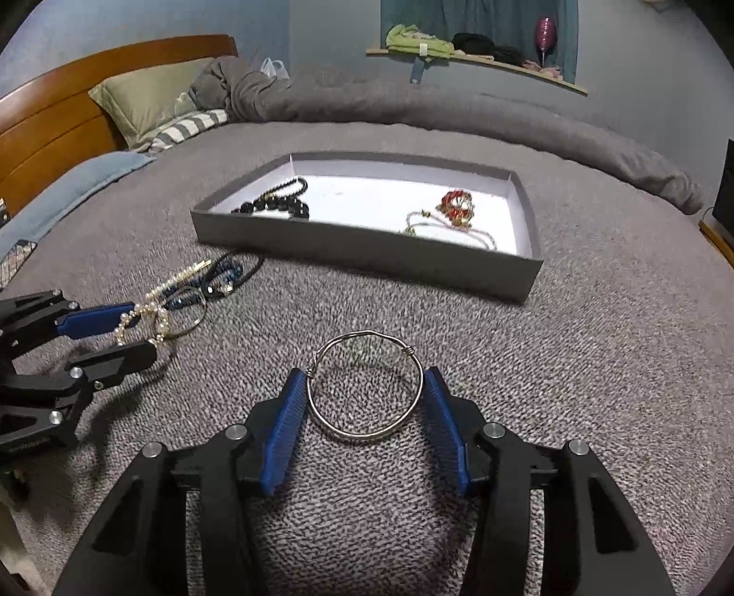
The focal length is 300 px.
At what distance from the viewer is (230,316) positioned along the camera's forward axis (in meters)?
0.177

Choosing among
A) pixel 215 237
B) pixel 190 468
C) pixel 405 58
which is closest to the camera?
pixel 190 468

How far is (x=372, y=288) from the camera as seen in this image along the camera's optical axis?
0.191 m

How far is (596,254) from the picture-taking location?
0.756ft

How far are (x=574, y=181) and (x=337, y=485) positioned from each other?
1.904ft

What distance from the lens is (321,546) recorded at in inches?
3.01

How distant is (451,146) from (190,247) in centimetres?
49.9

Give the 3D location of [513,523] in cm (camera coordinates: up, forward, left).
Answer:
(-4.7, 4.3, -3.1)

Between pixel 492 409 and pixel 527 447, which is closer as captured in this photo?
pixel 527 447

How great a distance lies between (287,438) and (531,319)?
0.516 ft

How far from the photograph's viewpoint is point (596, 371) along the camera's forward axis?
0.129 meters

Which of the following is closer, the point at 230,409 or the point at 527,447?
the point at 527,447

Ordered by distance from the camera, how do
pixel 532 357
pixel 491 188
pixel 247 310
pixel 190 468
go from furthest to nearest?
pixel 491 188 → pixel 247 310 → pixel 532 357 → pixel 190 468

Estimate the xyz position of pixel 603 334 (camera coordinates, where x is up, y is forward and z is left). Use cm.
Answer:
(-2.3, 15.0, -16.0)

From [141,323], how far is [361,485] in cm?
18.6

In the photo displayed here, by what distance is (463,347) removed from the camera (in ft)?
0.500

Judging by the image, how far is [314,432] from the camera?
0.391 ft

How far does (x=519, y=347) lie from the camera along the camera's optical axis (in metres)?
0.149

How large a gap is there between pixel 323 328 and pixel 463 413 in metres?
0.098

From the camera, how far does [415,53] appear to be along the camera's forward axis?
4.955 ft

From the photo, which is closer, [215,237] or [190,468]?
[190,468]

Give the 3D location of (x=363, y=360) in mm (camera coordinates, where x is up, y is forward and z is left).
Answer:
(-32, 149, 2)

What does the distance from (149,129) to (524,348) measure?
1213 millimetres
